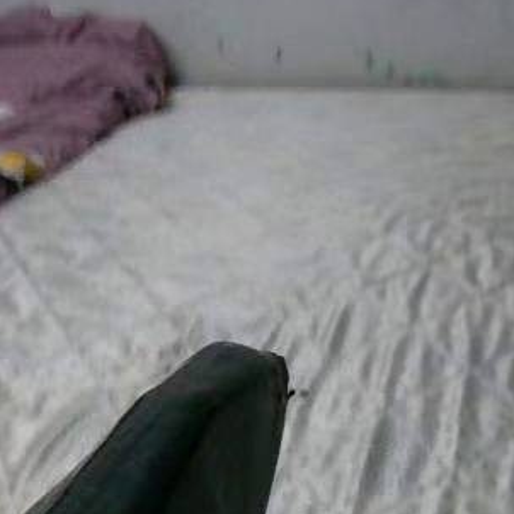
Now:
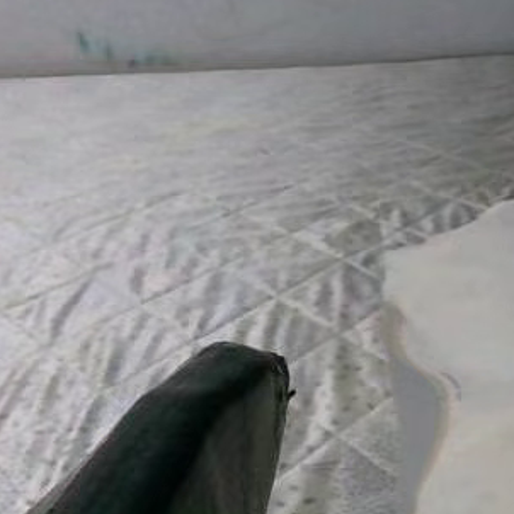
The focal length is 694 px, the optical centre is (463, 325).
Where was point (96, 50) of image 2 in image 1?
[379, 68]
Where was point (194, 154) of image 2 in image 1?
[488, 165]
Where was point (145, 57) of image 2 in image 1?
[421, 75]
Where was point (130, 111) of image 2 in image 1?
[417, 123]
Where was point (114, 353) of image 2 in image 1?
[472, 336]
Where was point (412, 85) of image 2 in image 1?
out of view
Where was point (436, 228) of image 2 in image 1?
out of view
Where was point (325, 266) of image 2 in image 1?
out of view
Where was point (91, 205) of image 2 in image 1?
[408, 203]
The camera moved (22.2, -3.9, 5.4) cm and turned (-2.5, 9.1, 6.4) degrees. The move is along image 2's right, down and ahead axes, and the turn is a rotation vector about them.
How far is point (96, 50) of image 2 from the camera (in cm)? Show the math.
Same point in image 1: (379, 68)
Lens distortion: small
Without the rotation = (379, 68) rotated by (2.5, -9.1, -6.4) degrees = (230, 41)
Parallax in x = 230 - 96 = 134 px
Pixels from centre = 230 - 463 = -233 px
Depth = (focal length * move right - pixels from centre * move ahead) / parallax = (694 * 22.2 - (-233) * 5.4) / 134 = (15406.8 - (-1258.2)) / 134 = 16665 / 134 = 124.4 cm
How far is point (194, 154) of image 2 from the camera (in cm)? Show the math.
Same point in image 1: (488, 165)
Lens distortion: small
Without the rotation = (488, 165) rotated by (2.5, -9.1, -6.4) degrees = (357, 136)
Parallax in x = 357 - 194 = 163 px
Pixels from centre = 357 - 463 = -106 px
Depth = (focal length * move right - pixels from centre * move ahead) / parallax = (694 * 22.2 - (-106) * 5.4) / 163 = (15406.8 - (-572.4)) / 163 = 15979.2 / 163 = 98.0 cm
